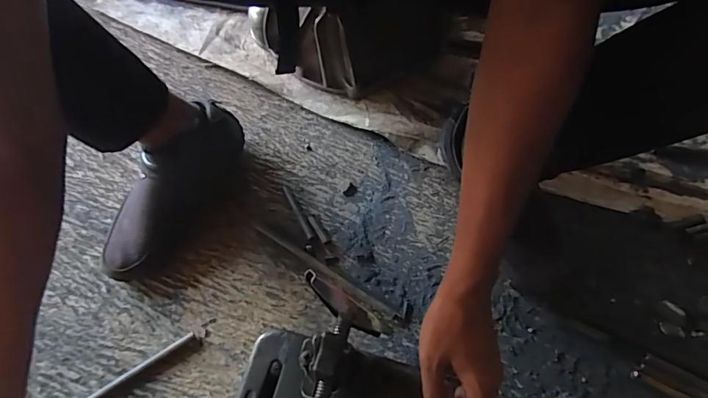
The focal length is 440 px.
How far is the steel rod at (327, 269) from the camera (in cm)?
58.0
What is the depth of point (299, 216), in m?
0.617
